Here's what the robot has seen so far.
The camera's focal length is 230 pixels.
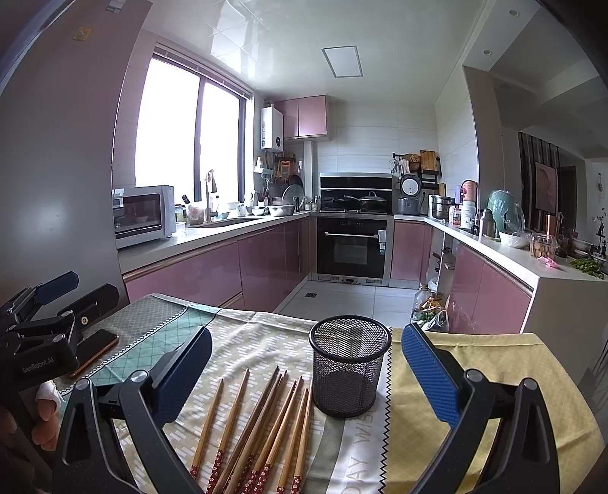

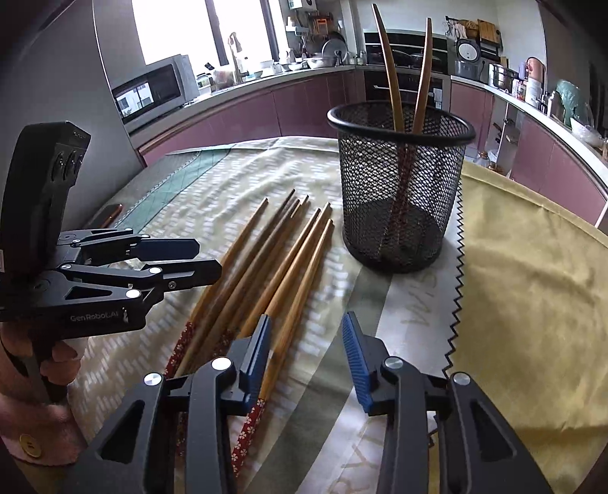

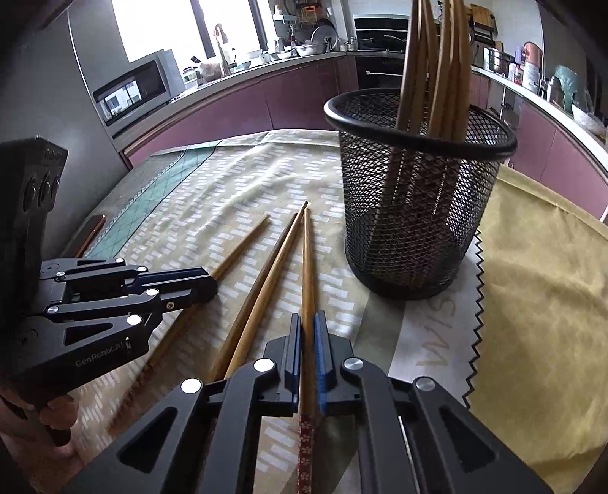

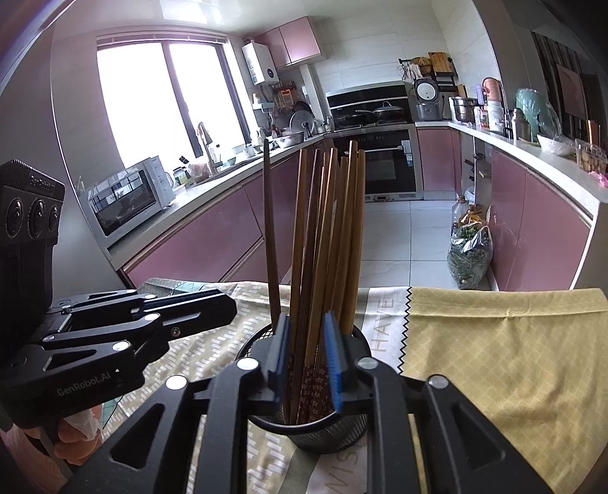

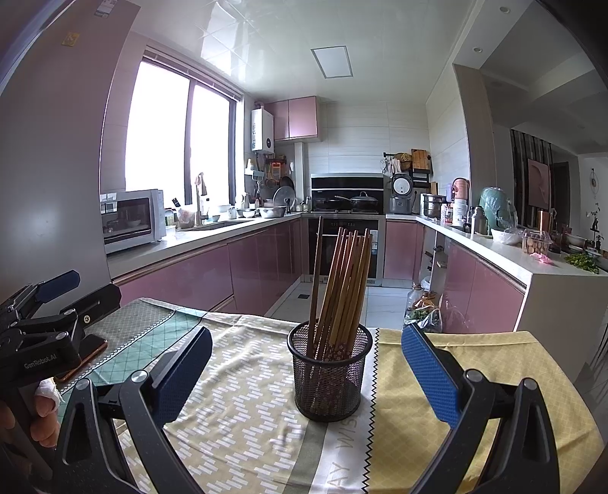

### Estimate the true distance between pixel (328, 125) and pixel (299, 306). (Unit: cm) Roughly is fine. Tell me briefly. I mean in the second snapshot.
Just about 182 cm.

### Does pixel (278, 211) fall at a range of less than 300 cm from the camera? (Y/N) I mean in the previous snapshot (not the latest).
Y

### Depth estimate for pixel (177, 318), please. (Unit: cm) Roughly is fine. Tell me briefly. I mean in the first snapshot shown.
About 45 cm from the camera.

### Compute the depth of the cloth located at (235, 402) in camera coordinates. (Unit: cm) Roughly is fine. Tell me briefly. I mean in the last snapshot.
Looks like 25 cm.

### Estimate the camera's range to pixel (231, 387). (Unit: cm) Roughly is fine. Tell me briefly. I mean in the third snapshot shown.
It's about 7 cm away.

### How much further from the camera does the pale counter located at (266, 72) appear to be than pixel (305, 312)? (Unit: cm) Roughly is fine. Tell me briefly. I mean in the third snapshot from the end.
The pale counter located at (266, 72) is farther by 72 cm.

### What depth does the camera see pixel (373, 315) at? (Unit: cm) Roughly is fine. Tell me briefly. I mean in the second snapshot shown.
14 cm, roughly.

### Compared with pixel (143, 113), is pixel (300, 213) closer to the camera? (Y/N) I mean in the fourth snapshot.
Y

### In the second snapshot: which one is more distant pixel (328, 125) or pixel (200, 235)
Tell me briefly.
Pixel (328, 125) is further away.

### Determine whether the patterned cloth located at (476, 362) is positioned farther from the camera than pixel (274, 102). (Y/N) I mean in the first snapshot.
N

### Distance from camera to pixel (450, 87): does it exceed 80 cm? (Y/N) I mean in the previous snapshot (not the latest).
Y

